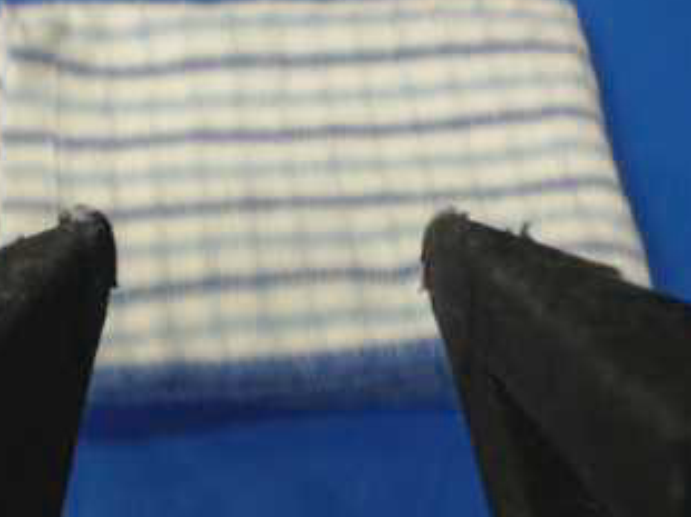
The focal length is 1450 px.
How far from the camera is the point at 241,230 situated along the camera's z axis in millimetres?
392

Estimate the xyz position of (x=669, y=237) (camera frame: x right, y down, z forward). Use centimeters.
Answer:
(9.1, -0.6, 41.4)

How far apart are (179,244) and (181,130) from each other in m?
0.037

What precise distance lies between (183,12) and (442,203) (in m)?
0.098

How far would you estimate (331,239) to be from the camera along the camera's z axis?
0.394 m

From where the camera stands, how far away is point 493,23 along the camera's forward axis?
1.441ft

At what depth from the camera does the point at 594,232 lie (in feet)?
1.308

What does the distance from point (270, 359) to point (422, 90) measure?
99 mm

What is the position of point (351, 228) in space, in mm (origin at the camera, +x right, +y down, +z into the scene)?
(1, -8, 396)

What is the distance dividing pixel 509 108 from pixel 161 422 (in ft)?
0.451

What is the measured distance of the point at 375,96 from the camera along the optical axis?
42.1 cm

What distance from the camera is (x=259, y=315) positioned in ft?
1.246

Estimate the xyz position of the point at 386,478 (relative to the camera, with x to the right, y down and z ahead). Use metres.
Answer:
(0.010, 0.054, 0.364)

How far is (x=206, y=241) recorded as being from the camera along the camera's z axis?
38.9 cm

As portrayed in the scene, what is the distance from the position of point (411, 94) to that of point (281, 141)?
0.137ft

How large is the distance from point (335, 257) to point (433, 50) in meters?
0.079

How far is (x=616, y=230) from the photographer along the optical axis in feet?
1.310

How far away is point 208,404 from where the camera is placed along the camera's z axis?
372 mm
